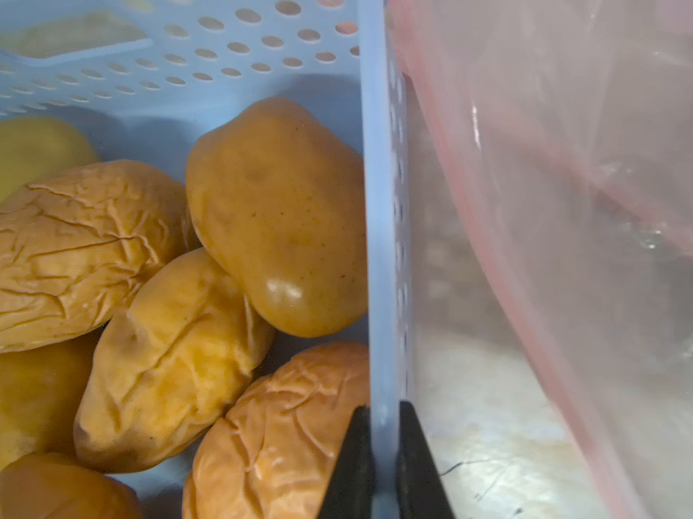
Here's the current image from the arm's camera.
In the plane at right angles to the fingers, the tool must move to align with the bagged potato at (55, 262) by 12.2 centimetres to the left and 1.5 centimetres up.
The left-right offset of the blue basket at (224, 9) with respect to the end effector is 5.7 centimetres to the left.
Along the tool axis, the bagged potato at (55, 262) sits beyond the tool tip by 4.9 centimetres.
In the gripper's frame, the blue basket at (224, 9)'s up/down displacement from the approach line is 9.3 centimetres up.
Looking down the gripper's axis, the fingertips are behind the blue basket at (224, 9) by 8.0 centimetres.
